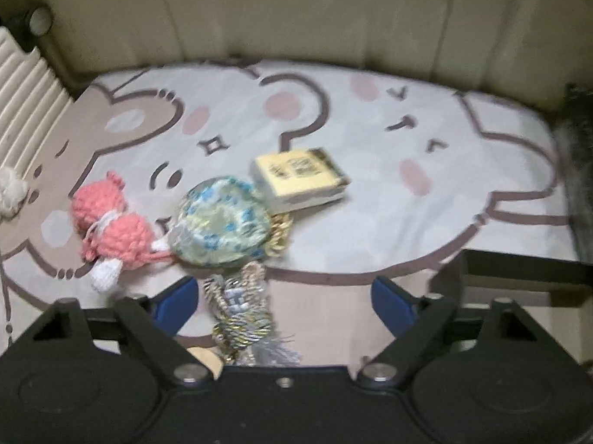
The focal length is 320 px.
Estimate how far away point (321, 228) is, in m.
0.285
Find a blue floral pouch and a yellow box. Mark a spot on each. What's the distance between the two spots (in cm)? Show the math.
Blue floral pouch: at (223, 223), depth ~ 26.0 cm
Yellow box: at (301, 178), depth ~ 26.7 cm
Gap across the image ~ 7.4 cm
Depth gap = 26.7 - 26.0 = 0.7 cm
Straight-line distance = sqrt(gap across the image**2 + depth gap**2) = sqrt(7.4**2 + 0.7**2) = 7.4 cm
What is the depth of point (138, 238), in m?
0.254
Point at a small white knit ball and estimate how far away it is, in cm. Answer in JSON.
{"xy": [10, 191], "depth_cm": 31.4}
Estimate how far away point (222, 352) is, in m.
0.233
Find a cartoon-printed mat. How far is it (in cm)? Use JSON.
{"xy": [368, 178], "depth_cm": 30.9}
